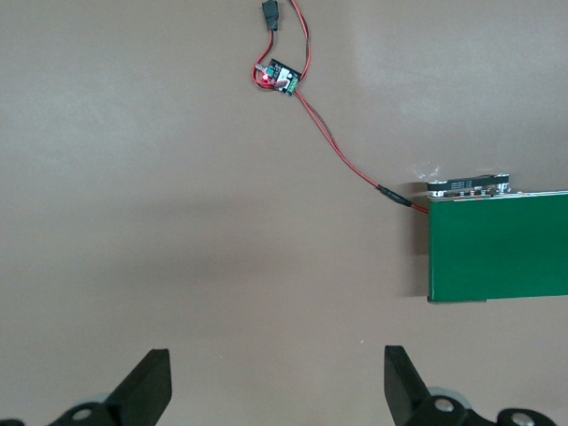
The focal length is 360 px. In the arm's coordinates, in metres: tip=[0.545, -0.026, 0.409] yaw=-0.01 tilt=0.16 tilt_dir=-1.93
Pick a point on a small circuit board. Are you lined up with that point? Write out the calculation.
Small circuit board: at (285, 79)
Spot straight below the gripper: (310, 195)
Error right in the image ≈ -0.033 m
Error up in the image ≈ 0.172 m
Image right, in the arm's axes = (cos(yaw), sin(yaw)) = (cos(-0.01), sin(-0.01)) = (1.000, -0.010)
Image up, in the arm's axes = (-sin(yaw), cos(yaw)) = (0.010, 1.000)
Move = error right × image right + error up × image up = -0.033 × (1.000, -0.010) + 0.172 × (0.010, 1.000) = (-0.031, 0.172) m
Goal = tip + move = (0.545, -0.026) + (-0.031, 0.172) = (0.514, 0.146) m
Distance to move = √((-0.031)² + 0.172²) = 0.175 m
Lined up (within 0.02 m)? 0.175 ≥ 0.02, so no
